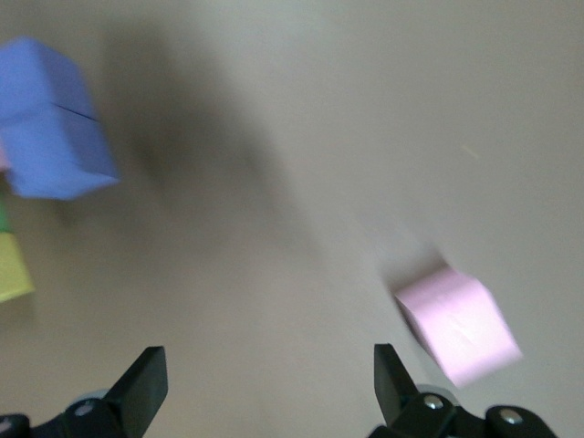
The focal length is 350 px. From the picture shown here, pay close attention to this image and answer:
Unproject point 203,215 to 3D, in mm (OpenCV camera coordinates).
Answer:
(-89, -5, 345)

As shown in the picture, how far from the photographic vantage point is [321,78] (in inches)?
13.24

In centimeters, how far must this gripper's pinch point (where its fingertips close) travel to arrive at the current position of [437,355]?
18.4

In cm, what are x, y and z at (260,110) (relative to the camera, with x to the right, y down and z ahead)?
(-3.2, -10.6, 34.0)

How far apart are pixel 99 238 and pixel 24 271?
0.283 feet

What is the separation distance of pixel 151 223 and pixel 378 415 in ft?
0.963

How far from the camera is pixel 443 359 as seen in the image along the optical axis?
285 millimetres

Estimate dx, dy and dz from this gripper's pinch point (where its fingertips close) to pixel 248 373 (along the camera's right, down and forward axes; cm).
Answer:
(-3.4, 9.2, 18.5)

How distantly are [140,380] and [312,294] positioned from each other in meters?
0.232

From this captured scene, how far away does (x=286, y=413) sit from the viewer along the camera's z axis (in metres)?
0.349

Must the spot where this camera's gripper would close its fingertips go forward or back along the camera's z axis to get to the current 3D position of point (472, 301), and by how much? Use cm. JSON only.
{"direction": "forward", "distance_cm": 11.8}

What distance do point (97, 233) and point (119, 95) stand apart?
139mm

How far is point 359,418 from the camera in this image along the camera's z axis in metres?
0.346

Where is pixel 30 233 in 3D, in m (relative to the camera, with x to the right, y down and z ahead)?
(-0.267, 0.013, 0.355)

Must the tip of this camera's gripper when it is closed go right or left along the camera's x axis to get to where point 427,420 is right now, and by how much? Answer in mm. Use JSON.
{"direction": "right", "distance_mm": 47}

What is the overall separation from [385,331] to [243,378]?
14.8 cm

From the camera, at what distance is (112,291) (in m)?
0.352

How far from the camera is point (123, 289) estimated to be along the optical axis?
0.352 meters

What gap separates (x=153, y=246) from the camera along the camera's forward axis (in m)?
0.348

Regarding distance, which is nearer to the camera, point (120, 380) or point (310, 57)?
point (120, 380)

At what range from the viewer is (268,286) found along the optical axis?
1.132 ft

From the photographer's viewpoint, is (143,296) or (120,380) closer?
(120,380)

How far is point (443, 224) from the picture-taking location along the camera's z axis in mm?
336

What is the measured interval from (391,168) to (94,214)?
11.65 inches
